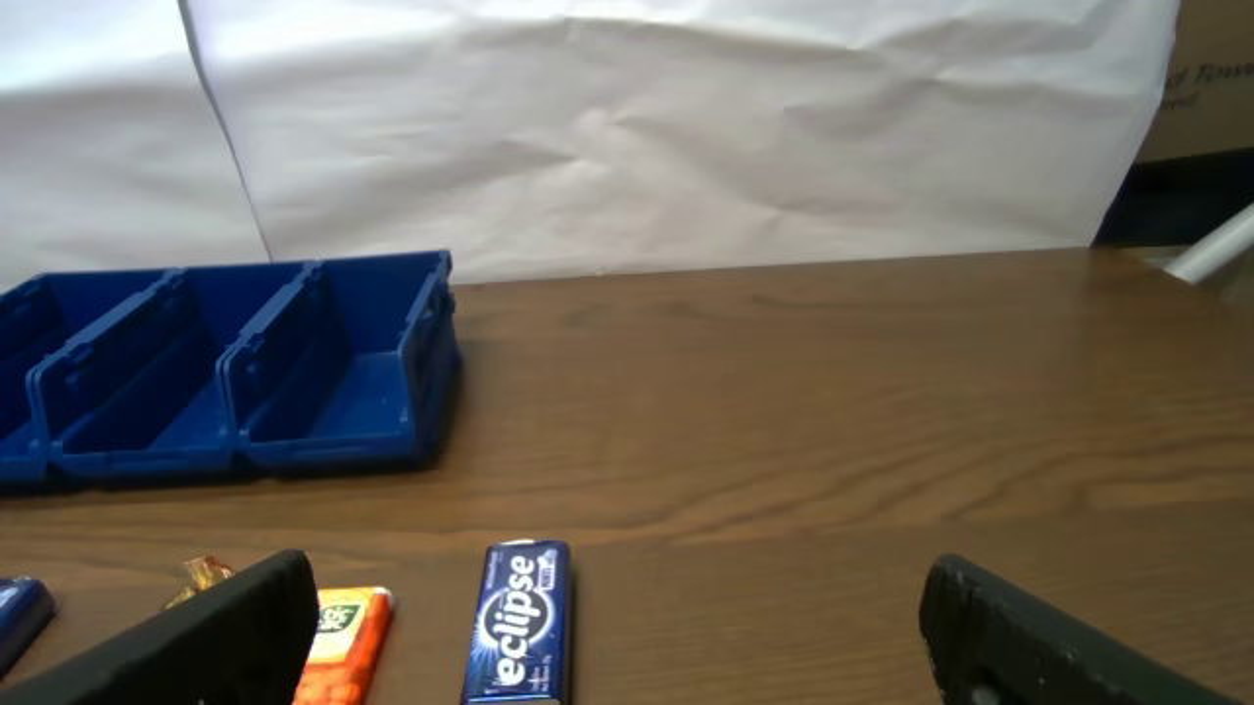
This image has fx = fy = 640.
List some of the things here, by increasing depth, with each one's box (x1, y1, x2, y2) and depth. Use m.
1. blue eclipse gum pack: [460, 539, 572, 705]; 0.250 m
2. orange candy pack: [294, 588, 392, 705]; 0.262 m
3. blue plastic bin: [27, 262, 302, 480]; 0.406 m
4. blue plastic bin: [221, 251, 460, 472]; 0.498 m

